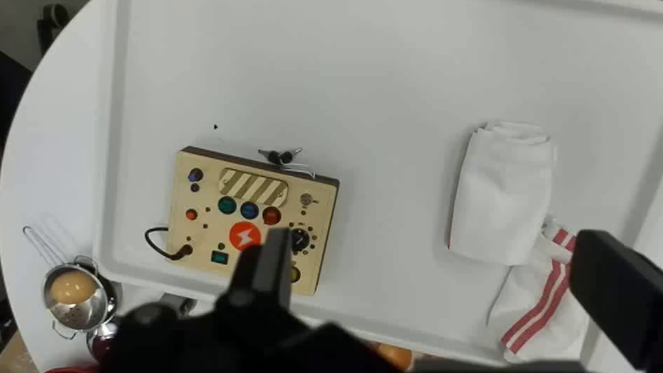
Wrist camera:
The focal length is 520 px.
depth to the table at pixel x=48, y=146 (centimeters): 69
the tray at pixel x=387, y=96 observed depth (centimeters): 59
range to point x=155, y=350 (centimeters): 10
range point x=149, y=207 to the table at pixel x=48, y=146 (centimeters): 16
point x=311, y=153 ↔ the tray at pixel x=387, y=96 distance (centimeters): 11
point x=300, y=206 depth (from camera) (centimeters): 61
